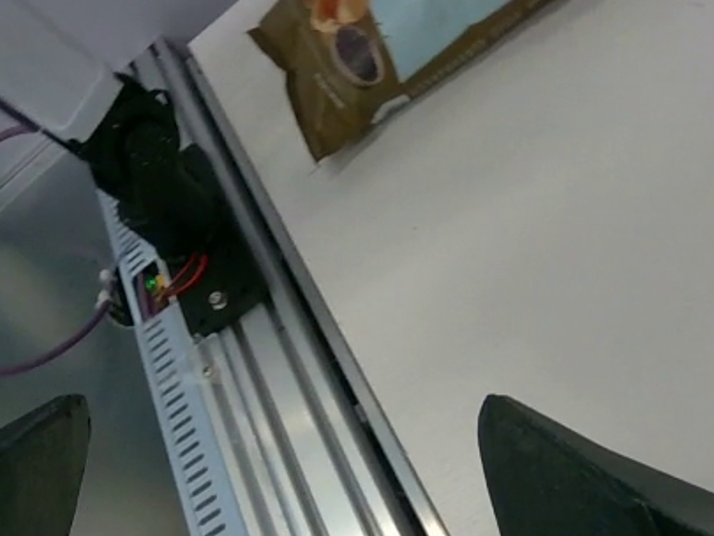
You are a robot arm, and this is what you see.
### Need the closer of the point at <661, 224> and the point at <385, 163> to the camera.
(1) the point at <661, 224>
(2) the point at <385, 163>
1

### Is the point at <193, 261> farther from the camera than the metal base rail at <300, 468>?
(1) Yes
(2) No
1

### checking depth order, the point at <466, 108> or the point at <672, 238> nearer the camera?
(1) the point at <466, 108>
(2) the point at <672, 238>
2

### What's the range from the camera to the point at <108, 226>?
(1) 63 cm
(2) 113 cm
1

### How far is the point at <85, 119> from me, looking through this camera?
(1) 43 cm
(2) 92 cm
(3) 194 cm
1

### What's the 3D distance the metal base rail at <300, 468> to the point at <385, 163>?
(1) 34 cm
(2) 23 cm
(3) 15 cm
2

